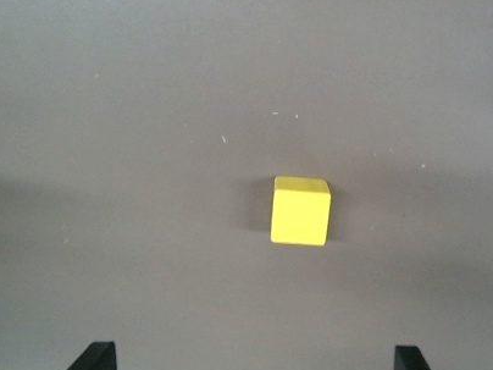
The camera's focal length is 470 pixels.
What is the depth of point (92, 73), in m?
0.431
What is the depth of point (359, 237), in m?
0.475
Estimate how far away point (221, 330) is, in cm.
50.4
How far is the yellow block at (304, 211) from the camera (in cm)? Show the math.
Actual size ≈ 4.9 cm
Edge pixels: (272, 209), (328, 213)
Apparent size = √((328 − 272)² + (213 − 209)²) = 56 px
Distance = focal length × actual size ÷ apparent size = 470 × 4.9 ÷ 56 = 41.1 cm
